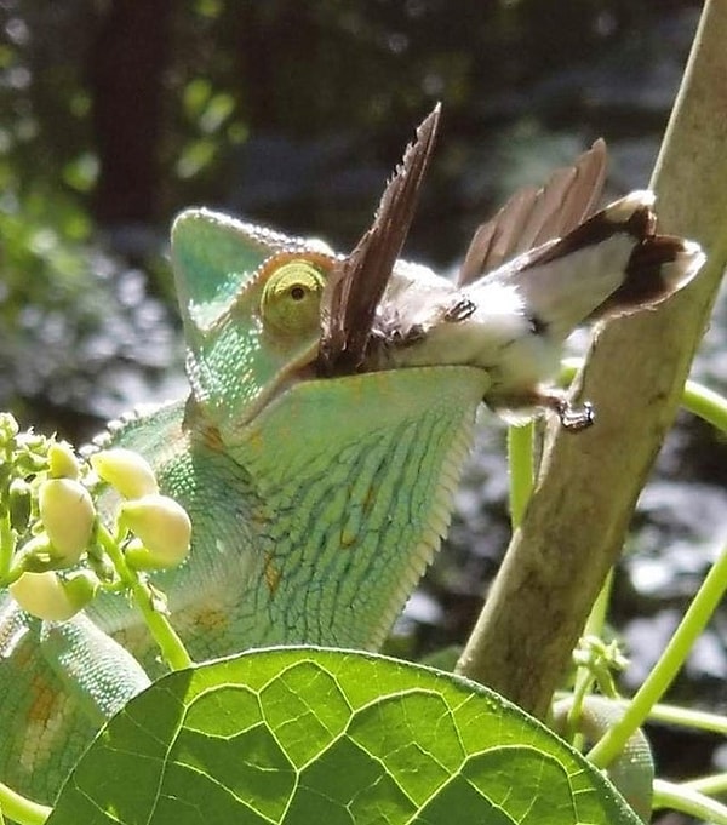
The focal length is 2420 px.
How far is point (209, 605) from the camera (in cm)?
60.7
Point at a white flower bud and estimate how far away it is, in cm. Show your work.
Pixel: (67, 516)
Edges: (58, 479), (74, 563)
Size in pixels = √((74 − 58)² + (563 − 479)²) = 86 px
True size ≈ 1.5 cm
Distance = focal length × true size / size in pixels = 2420 × 1.5 / 86 = 42.2 cm
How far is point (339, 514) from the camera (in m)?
0.600
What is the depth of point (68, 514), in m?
0.421
